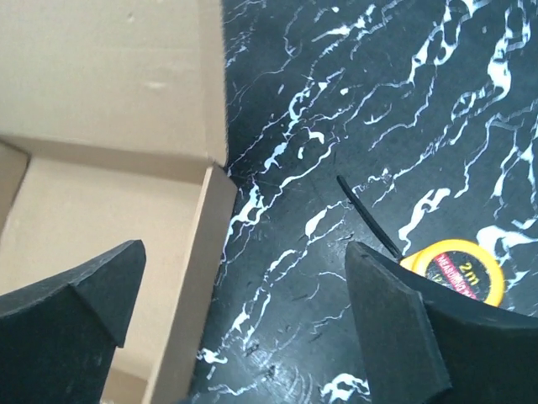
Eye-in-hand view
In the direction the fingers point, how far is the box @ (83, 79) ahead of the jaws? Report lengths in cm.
17.8
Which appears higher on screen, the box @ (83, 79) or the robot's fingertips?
the box @ (83, 79)
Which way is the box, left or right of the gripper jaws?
left
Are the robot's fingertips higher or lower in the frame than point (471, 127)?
lower
